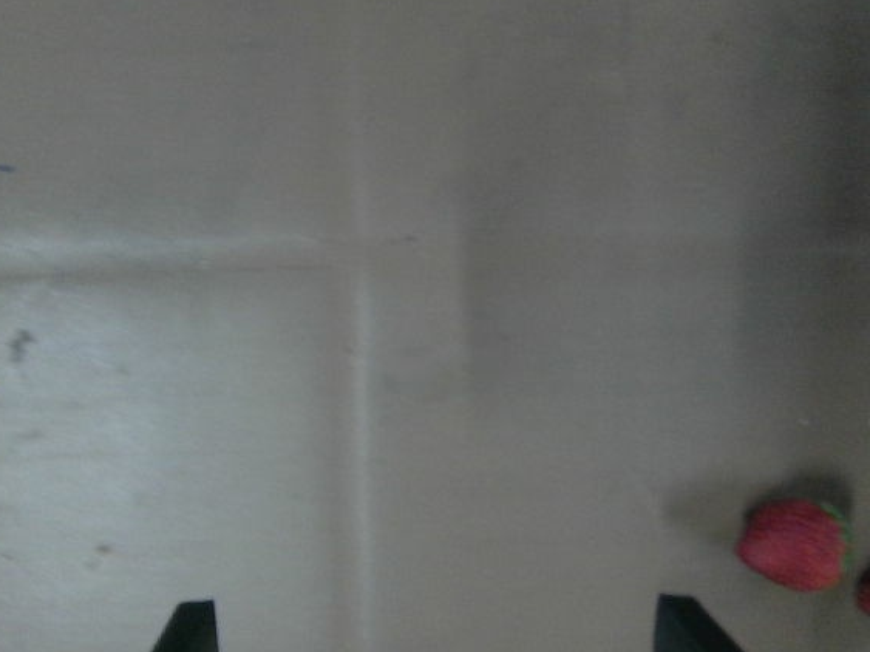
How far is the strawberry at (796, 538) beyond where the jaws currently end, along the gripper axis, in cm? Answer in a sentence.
Looking down the gripper's axis, the fingertips are behind the strawberry at (796, 538) by 9.3 cm.
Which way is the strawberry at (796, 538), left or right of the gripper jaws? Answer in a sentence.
For alignment with the strawberry at (796, 538), the direction of travel is right.
